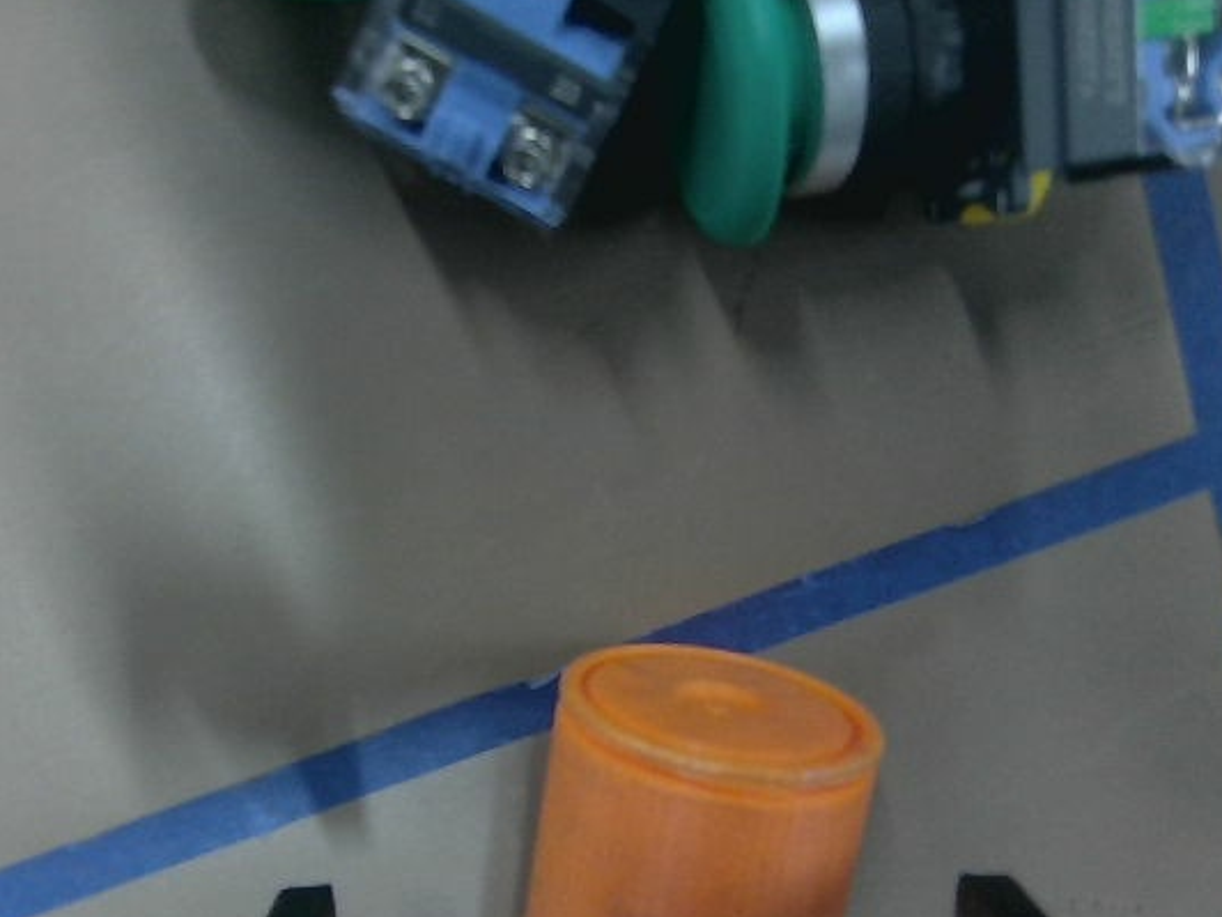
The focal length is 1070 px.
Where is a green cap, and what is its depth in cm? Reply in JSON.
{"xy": [745, 97], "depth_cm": 12.7}
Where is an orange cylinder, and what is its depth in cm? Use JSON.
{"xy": [697, 869], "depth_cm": 13.7}
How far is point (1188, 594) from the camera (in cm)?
18.1
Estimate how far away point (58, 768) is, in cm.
17.0
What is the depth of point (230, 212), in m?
0.154
